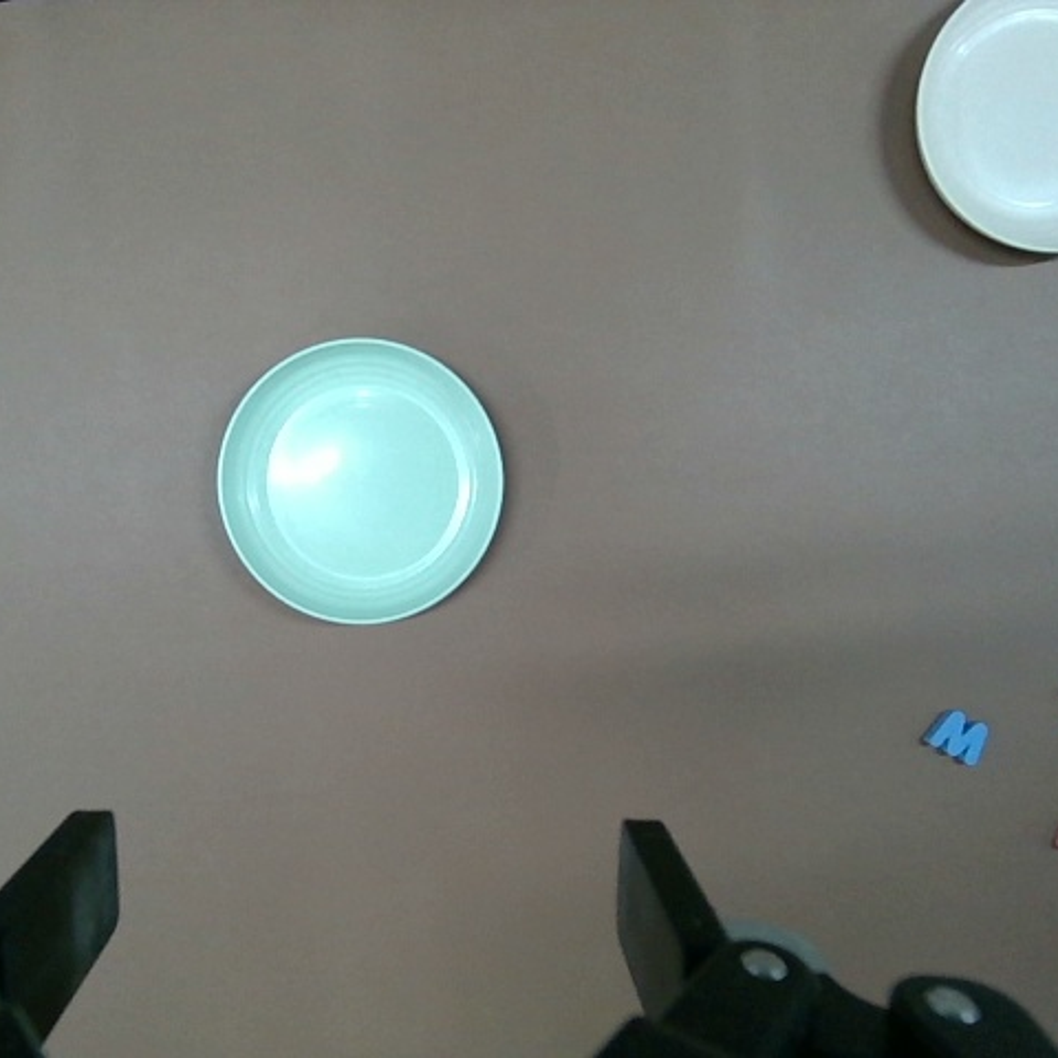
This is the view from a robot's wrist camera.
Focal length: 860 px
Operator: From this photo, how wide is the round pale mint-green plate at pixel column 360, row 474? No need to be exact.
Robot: Approx. 8 in
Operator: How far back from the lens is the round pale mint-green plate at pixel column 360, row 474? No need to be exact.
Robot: Approx. 24 in
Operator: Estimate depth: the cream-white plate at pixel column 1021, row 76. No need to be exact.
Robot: Approx. 24 in
